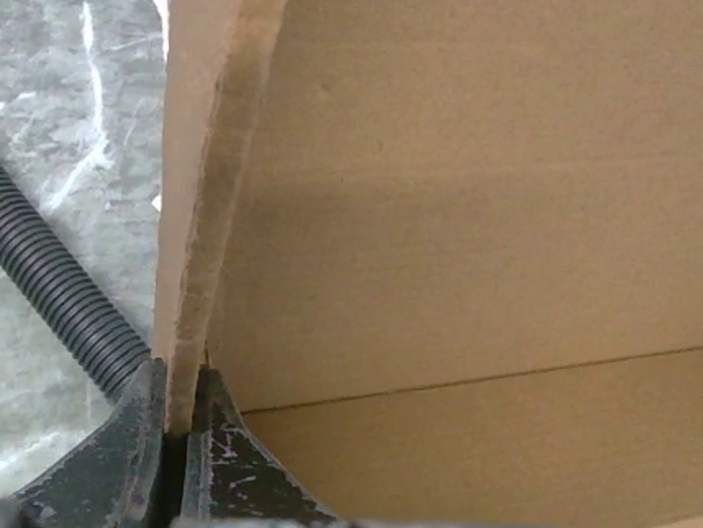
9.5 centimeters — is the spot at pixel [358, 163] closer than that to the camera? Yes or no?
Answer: no
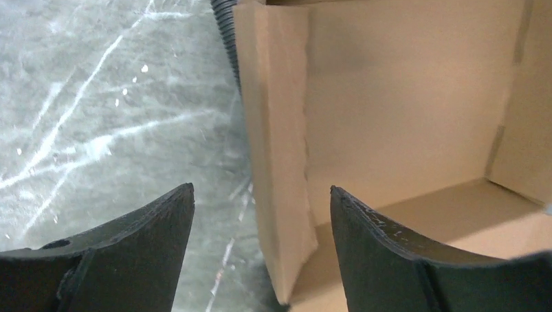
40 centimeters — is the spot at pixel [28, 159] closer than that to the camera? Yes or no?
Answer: yes
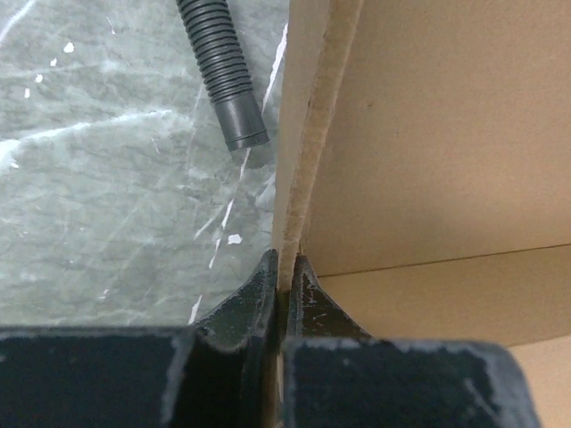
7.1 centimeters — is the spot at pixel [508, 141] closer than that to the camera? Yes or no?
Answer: no
